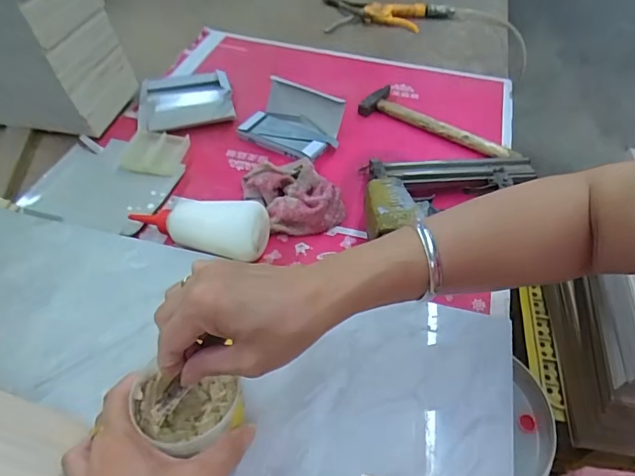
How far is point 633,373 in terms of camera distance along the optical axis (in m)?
0.557

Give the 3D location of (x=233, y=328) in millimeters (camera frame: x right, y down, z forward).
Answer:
(-51, 56, 288)

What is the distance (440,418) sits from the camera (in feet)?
1.256

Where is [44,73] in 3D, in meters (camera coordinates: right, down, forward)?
(-0.324, -0.197, 0.578)

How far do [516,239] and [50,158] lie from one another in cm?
61.9

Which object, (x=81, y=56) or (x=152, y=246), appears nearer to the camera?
(x=152, y=246)

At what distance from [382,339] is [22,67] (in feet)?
1.747

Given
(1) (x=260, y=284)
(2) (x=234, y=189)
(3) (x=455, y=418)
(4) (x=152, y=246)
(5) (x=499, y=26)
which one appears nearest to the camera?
(1) (x=260, y=284)

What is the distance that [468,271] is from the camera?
0.325m

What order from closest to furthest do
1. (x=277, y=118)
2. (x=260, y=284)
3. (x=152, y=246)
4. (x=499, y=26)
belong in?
1. (x=260, y=284)
2. (x=152, y=246)
3. (x=277, y=118)
4. (x=499, y=26)

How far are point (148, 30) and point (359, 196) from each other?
762 mm

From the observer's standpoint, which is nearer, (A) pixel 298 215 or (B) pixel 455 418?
(B) pixel 455 418

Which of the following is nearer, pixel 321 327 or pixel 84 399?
pixel 321 327

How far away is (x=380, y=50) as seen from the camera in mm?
927

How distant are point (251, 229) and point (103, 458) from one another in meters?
0.248

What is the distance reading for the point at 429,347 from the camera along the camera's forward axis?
425mm

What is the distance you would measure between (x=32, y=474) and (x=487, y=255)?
361mm

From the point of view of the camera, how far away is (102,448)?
0.308 meters

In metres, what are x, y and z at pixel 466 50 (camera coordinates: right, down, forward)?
(0.287, -0.359, 0.856)

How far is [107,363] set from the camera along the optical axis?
16.61 inches

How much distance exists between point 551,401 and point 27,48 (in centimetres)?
93.3

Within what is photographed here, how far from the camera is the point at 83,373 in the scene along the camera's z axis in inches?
16.39

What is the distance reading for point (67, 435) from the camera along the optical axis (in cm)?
36.8
